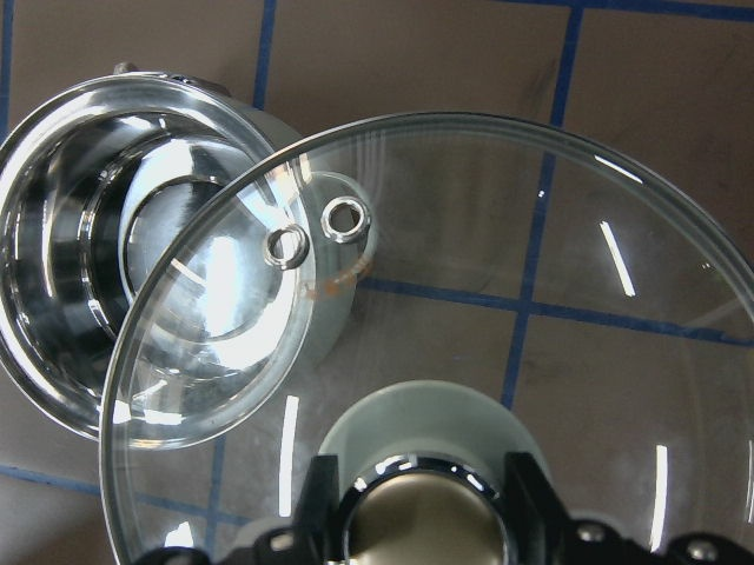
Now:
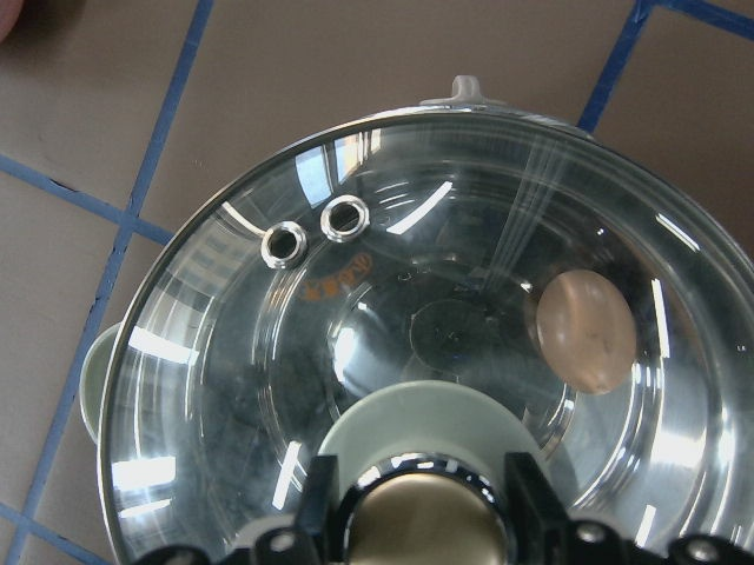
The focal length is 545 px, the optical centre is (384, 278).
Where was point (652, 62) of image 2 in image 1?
[286, 19]
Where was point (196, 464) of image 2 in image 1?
[24, 332]
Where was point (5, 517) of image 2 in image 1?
out of view
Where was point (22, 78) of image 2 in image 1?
out of view
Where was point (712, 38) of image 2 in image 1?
out of view
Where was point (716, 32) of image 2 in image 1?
out of view
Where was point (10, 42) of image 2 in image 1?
out of view
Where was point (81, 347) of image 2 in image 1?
out of view
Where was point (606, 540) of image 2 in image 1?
on the gripper
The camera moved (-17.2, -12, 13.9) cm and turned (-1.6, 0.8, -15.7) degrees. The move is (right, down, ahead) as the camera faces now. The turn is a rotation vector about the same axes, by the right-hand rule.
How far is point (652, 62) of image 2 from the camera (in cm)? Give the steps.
In image 1: (286, 19)
Lens distortion: small
Without the rotation = (286, 19) rotated by (1.6, -0.8, 15.7) degrees = (354, -18)
Shift in x = 354 − 652 = -298 px
Pixels from centre = 354 − 384 = -30 px
Depth = (focal length × move right − pixels from centre × move ahead) / shift = (545 × (-17.2) − (-30) × 13.9) / (-298) = (-9374 − (-417)) / (-298) = -8957 / (-298) = 30.1 cm
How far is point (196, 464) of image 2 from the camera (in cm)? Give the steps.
In image 1: (24, 332)
Lens distortion: small
Without the rotation = (24, 332) rotated by (1.6, -0.8, 15.7) degrees = (14, 216)
Shift in y = 216 − 464 = -248 px
Pixels from centre = 216 − 278 = -62 px
Depth = (focal length × move down − pixels from centre × move ahead) / shift = (545 × (-12) − (-62) × 13.9) / (-248) = (-6540 − (-861.8)) / (-248) = -5678.2 / (-248) = 22.9 cm
